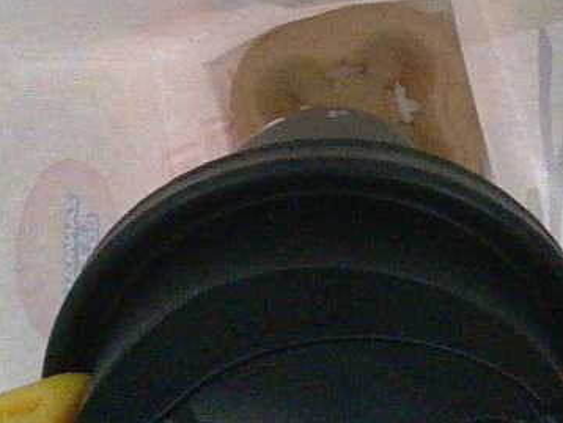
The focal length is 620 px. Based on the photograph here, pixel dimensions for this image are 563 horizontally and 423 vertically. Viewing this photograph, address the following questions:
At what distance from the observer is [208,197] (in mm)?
85

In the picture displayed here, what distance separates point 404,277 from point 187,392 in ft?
0.097

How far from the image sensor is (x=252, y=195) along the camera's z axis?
0.281 feet

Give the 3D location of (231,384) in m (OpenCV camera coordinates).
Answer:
(-0.006, 0.021, 0.076)

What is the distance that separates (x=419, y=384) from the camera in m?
0.075

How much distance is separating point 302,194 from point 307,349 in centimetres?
2.2

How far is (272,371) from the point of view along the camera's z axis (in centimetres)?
7.5

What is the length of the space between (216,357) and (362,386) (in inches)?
0.70

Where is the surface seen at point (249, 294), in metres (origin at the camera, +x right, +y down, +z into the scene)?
(-0.004, 0.010, 0.074)

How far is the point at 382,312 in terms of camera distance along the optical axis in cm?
7.4

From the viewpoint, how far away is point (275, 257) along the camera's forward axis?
0.251 feet

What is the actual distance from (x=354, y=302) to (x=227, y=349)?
0.64 inches

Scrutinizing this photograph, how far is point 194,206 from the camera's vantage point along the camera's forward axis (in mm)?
86

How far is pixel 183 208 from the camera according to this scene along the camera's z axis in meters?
0.086

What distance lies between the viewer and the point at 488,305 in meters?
0.075

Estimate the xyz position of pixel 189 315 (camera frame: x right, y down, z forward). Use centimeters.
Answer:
(-1.1, 1.2, 7.5)

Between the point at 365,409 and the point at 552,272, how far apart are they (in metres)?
0.034
